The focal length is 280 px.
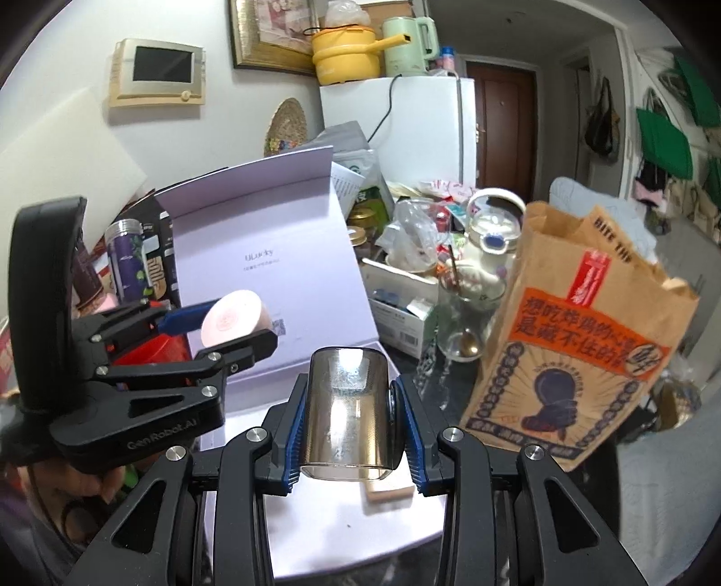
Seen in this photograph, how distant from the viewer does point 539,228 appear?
14.1cm

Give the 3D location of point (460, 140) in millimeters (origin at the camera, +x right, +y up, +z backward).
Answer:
(332, 527, -717)

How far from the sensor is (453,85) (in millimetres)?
607

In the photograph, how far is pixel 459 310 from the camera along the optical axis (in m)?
0.366

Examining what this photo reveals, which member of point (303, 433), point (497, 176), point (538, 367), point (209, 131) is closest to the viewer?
point (303, 433)

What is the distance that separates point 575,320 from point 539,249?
0.057 metres

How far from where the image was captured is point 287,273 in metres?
0.315

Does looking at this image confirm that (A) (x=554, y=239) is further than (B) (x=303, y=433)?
Yes

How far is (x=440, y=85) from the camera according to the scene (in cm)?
61.7

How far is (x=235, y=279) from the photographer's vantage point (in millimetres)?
304

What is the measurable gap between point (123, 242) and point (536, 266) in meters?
0.427

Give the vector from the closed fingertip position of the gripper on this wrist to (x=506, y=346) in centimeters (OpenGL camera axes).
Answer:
(10.9, 0.8, -5.1)

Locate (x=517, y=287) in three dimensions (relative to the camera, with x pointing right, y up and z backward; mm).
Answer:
(103, 13, -155)

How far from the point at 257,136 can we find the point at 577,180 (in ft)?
9.470

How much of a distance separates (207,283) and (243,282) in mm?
47

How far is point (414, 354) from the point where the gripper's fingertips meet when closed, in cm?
25.6

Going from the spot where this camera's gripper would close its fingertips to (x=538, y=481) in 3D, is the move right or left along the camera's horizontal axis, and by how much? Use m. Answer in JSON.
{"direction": "right", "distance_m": 0.048}

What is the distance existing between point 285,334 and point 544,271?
263 millimetres

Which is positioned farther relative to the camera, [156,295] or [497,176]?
[497,176]

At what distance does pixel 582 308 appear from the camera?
132 millimetres

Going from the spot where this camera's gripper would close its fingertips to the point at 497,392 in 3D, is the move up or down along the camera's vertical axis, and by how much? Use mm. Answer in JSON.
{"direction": "down", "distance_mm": 36}

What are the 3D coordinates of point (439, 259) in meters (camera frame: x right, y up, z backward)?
(0.129, 0.073, -0.406)

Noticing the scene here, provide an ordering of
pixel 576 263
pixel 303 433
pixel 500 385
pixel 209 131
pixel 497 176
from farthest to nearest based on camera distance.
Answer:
pixel 497 176, pixel 209 131, pixel 500 385, pixel 576 263, pixel 303 433

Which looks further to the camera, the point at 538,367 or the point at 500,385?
the point at 500,385

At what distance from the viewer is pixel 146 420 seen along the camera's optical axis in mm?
76

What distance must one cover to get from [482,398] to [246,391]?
0.850 ft

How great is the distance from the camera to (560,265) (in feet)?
0.422
